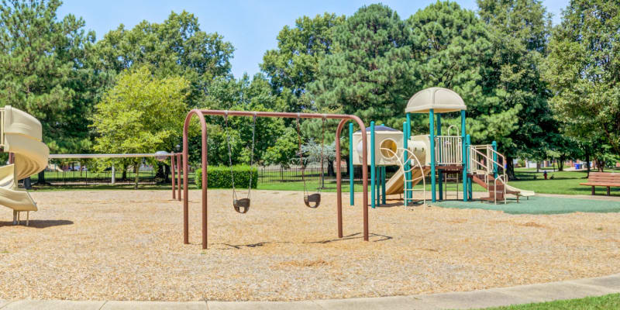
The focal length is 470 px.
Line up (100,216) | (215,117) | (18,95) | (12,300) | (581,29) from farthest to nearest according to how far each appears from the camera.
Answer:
(215,117) → (18,95) → (581,29) → (100,216) → (12,300)

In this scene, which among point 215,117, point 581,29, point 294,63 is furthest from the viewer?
point 294,63

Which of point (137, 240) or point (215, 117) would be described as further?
point (215, 117)

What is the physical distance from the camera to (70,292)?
5320mm

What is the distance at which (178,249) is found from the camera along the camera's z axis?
841 cm

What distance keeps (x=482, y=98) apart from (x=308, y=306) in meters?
32.0

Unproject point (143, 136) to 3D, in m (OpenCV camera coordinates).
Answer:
(-10.42, -1.14, 29.67)

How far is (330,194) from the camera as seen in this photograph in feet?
77.4

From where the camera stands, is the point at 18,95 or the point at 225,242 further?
the point at 18,95

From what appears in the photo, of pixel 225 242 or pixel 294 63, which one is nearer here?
pixel 225 242

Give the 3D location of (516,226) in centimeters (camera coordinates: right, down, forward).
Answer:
(493, 171, 1130)

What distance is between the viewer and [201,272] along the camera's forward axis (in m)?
6.38

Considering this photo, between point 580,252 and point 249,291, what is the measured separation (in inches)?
238

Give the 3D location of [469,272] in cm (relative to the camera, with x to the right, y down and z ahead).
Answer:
(218, 161, 648)

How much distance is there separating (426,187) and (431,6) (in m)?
19.6

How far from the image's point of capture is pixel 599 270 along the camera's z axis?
6.66 m

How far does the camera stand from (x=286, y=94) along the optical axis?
50219mm

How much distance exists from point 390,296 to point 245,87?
138ft

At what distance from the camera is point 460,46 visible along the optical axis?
117 feet

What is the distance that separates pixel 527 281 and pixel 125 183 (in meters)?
39.2

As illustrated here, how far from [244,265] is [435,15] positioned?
1451 inches

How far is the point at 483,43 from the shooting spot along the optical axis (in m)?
34.9

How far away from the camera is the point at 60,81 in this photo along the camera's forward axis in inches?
1216
